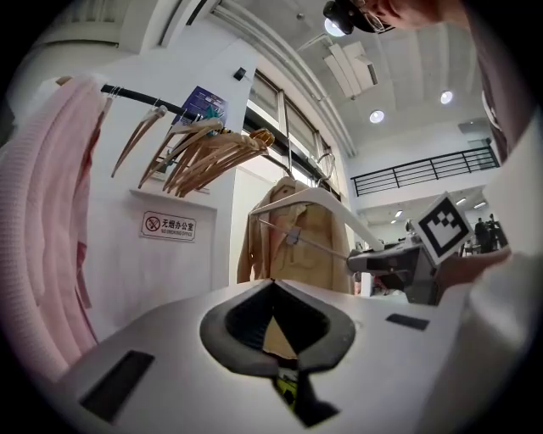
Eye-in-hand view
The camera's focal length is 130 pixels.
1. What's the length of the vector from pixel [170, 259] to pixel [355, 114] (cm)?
Just about 605.0 cm.
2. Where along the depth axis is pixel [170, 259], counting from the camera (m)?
Looks like 0.477 m.
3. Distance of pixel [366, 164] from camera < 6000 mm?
Yep
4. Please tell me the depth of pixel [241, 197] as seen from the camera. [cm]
Around 125.1 cm.
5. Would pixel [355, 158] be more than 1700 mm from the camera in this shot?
Yep
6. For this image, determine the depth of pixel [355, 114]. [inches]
I'd estimate 134.2 in.
